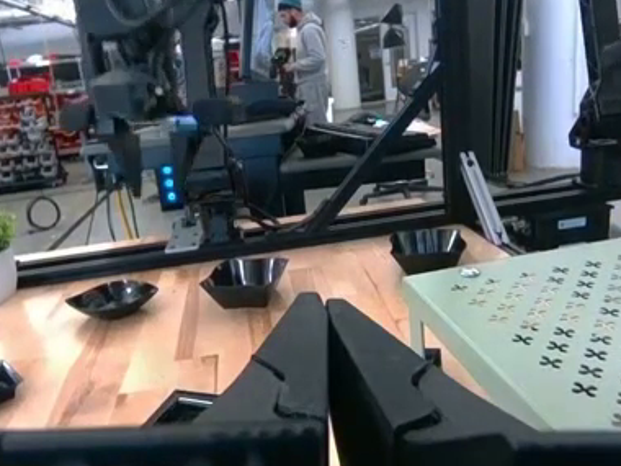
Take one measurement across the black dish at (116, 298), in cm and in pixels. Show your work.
True span ≈ 9.8 cm
Edges: (77, 309), (157, 289)
Span in pixels = sqrt((157 - 77)^2 + (309 - 289)^2) = 82 px
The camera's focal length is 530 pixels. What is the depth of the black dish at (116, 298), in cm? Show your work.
Distance = focal length * true span / span in pixels = 530 * 9.8 / 82 = 63.3 cm
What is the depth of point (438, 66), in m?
0.74
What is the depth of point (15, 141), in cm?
429.5
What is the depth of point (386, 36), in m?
3.94
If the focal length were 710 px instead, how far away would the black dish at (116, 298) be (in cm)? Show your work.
Distance = focal length * true span / span in pixels = 710 * 9.8 / 82 = 84.9 cm
